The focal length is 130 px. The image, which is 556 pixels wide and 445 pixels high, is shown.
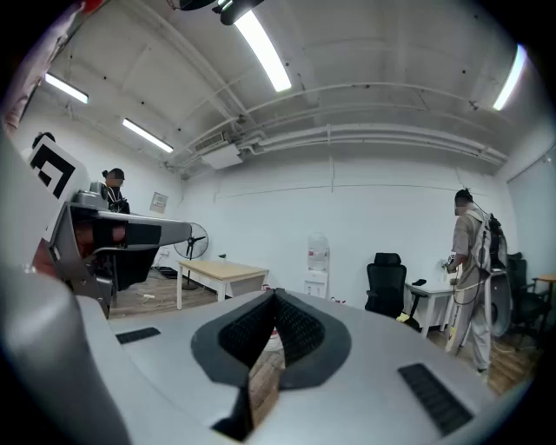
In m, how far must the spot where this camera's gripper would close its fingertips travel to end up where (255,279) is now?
2.086

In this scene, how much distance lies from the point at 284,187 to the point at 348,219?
1.148 m

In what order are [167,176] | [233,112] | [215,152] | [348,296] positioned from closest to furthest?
[348,296] < [233,112] < [215,152] < [167,176]

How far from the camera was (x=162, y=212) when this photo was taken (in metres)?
2.927

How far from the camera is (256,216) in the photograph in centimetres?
225.4

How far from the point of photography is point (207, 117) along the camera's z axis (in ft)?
6.182

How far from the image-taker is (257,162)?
257.6 cm

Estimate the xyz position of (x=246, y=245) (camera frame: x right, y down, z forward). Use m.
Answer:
(-0.538, 0.344, 2.211)

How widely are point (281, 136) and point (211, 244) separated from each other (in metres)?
2.382

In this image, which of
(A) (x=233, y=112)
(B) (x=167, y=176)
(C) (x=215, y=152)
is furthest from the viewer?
(B) (x=167, y=176)

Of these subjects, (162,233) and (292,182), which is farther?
(292,182)

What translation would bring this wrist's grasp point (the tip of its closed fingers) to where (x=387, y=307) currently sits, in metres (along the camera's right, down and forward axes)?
(1.244, 0.863, 0.962)

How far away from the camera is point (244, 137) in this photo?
6.775 ft

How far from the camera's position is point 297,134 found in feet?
5.373

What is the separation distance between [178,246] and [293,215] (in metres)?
2.372

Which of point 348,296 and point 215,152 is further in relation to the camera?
point 215,152

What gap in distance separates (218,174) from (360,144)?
3.130m

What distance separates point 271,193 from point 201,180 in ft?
7.710

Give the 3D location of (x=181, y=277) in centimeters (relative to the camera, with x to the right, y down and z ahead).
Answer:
(-130.9, 70.8, 148.2)

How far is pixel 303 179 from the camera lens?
207.6cm

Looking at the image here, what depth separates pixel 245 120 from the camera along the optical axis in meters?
1.512

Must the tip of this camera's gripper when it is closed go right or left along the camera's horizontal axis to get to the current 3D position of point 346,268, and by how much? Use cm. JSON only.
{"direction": "right", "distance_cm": 89.9}

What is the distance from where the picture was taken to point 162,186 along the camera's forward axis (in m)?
2.903

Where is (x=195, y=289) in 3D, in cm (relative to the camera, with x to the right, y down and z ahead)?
(-164.5, 129.7, 224.7)

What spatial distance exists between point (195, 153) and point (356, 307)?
4.220m

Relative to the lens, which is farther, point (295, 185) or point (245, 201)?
point (245, 201)

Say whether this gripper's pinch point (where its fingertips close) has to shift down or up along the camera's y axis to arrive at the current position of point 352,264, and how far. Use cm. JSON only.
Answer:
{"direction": "down", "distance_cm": 45.4}
